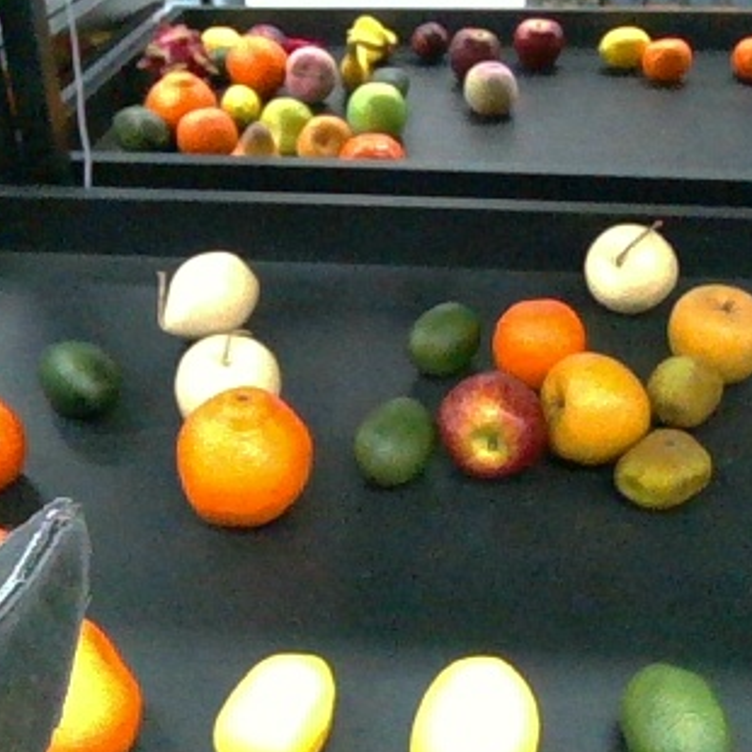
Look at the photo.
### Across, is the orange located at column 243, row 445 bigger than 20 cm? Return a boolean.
false

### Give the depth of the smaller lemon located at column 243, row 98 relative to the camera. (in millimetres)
1531 mm

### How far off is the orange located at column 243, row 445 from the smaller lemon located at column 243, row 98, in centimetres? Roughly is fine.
98 cm

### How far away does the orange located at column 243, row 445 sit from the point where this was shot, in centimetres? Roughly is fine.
66 cm

